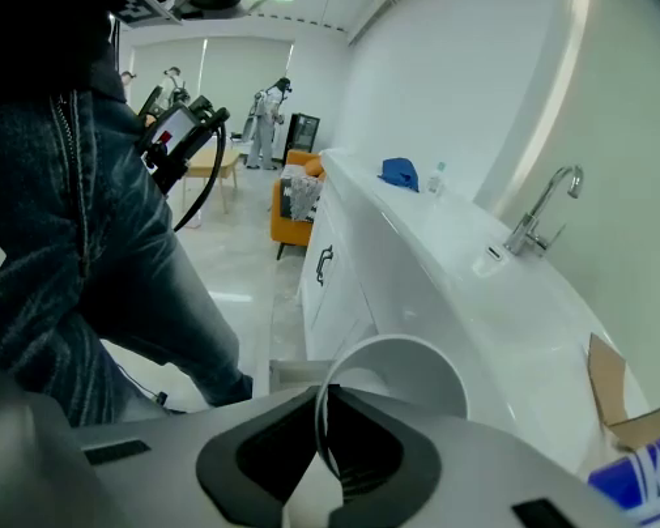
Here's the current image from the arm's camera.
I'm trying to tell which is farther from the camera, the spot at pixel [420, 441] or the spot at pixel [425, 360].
the spot at pixel [425, 360]
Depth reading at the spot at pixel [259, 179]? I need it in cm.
269.3 cm
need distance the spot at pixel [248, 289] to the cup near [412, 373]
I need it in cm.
113.5 cm
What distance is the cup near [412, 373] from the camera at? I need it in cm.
11.2 cm
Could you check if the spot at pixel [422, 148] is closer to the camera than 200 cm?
yes
